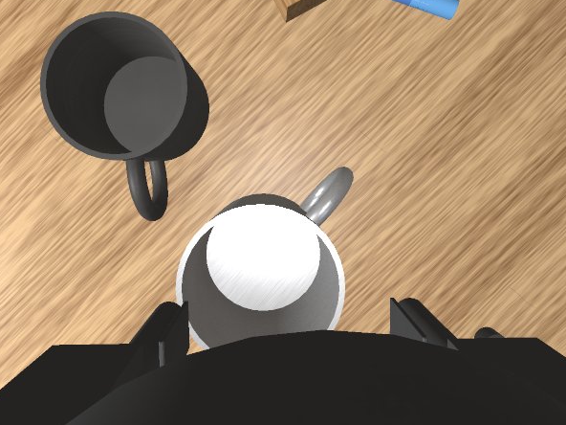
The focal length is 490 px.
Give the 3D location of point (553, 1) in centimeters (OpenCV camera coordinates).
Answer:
(18.7, -14.6, 33.9)

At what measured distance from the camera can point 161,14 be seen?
1.091 ft

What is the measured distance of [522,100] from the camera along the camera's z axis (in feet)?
1.13

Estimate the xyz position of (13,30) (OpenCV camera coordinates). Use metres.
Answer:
(-0.185, -0.125, 0.331)

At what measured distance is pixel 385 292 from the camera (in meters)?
0.35

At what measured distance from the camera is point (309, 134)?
1.125 ft

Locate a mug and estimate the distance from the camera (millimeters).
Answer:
(265, 267), 347 millimeters

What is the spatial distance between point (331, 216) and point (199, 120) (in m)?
0.12

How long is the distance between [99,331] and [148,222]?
0.09 meters

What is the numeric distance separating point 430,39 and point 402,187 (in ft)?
0.34

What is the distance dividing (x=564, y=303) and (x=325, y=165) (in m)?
0.20

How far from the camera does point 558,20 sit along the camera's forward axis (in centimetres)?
34.0

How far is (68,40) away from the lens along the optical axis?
0.819 feet

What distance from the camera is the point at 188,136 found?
29.8 centimetres

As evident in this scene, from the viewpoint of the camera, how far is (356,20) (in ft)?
1.10
